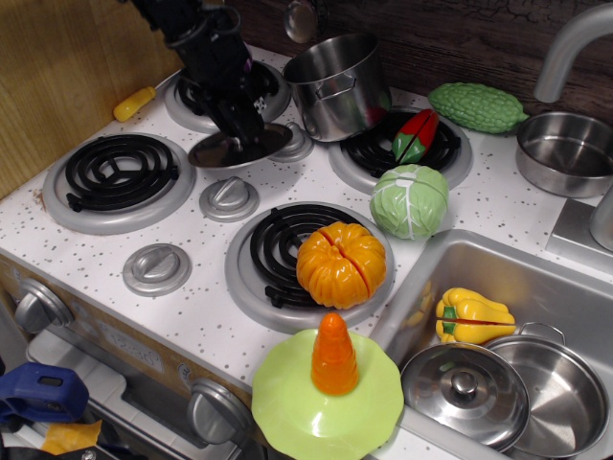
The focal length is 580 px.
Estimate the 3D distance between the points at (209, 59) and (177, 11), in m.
0.044
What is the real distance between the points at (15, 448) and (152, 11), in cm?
32.2
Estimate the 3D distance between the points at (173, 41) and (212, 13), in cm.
4.1
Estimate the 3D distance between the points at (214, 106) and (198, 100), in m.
0.014
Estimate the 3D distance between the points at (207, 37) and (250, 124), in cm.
8.4
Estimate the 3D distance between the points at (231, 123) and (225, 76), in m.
0.041
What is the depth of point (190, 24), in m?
0.456
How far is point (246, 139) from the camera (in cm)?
51.7
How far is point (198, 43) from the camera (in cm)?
46.5
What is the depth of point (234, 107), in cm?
49.2
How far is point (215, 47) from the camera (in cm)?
47.5
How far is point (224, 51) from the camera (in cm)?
48.2
